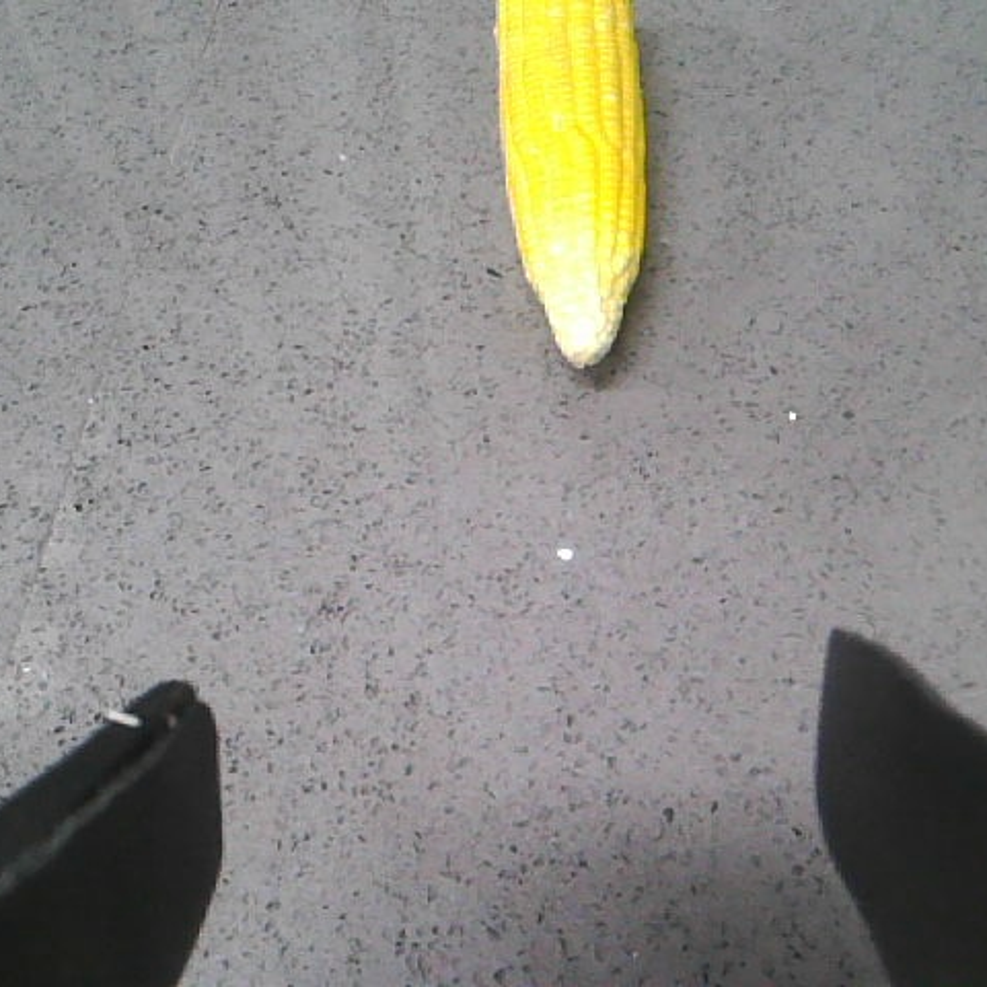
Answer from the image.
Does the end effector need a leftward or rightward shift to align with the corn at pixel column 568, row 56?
Right.

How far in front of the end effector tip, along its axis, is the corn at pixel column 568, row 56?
27.1 centimeters.

